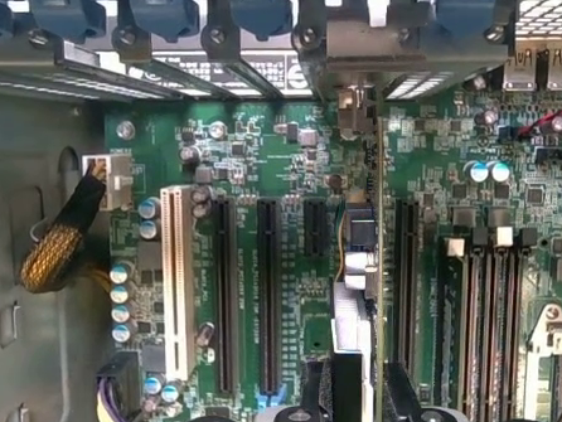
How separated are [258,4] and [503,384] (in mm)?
206

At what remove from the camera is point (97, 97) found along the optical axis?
203 mm

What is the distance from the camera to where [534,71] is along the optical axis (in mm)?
189

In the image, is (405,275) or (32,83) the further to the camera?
(405,275)

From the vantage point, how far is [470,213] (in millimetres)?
214

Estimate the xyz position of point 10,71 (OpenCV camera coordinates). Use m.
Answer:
(-0.065, -0.034, 0.123)

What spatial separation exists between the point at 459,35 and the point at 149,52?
0.07 metres

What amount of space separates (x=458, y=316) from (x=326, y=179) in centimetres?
8.6

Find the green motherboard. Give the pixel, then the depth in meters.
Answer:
(280, 160), 0.221 meters

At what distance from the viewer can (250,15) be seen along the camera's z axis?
98 mm

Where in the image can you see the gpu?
(350,261)

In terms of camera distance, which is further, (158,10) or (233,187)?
(233,187)

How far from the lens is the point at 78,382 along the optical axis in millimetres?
226

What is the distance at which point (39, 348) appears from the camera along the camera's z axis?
0.648 ft

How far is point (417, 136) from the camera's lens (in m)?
0.21

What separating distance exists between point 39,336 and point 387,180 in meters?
0.15

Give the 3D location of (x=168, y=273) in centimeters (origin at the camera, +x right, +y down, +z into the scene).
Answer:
(-4.8, 2.7, 21.9)

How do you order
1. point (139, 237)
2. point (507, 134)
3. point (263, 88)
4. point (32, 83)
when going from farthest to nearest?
point (139, 237)
point (507, 134)
point (263, 88)
point (32, 83)

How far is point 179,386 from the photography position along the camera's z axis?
0.782 feet
